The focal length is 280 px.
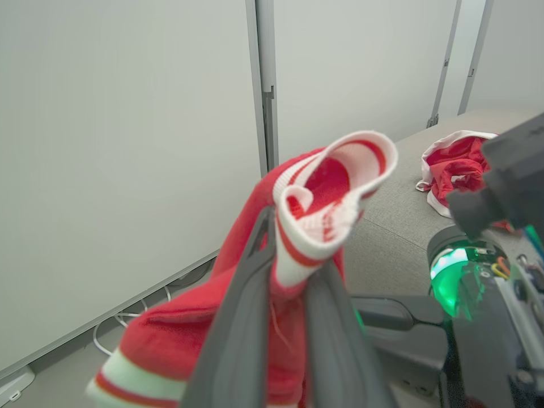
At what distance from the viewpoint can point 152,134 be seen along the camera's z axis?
58.5 cm

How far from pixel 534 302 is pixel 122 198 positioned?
65.1cm

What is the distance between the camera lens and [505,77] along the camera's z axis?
3.402ft

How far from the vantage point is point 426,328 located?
0.105 m

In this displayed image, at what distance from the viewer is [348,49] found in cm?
81.8

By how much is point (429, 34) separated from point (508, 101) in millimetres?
441

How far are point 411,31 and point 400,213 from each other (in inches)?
35.39

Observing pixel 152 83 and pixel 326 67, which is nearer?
pixel 152 83

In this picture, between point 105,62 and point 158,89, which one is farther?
point 158,89

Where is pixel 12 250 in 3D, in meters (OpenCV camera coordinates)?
(-0.464, 0.083, 0.510)

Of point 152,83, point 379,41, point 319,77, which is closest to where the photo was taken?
point 152,83

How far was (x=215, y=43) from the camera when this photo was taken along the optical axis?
590 millimetres

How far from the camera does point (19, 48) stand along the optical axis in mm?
412

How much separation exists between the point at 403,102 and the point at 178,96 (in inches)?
38.07

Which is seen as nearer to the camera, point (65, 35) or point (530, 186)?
point (530, 186)

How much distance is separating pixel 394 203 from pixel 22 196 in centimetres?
64.7

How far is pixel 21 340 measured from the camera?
57.8 centimetres

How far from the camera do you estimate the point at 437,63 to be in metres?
1.175

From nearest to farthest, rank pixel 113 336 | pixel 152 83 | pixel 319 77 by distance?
pixel 152 83 → pixel 113 336 → pixel 319 77

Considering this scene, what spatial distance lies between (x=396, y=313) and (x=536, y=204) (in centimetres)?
7.2

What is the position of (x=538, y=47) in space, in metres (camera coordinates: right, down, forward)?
(1.006, -0.591, 0.909)

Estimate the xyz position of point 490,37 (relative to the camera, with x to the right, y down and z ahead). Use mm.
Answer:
(908, -694, 1030)

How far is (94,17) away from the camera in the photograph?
1.483ft
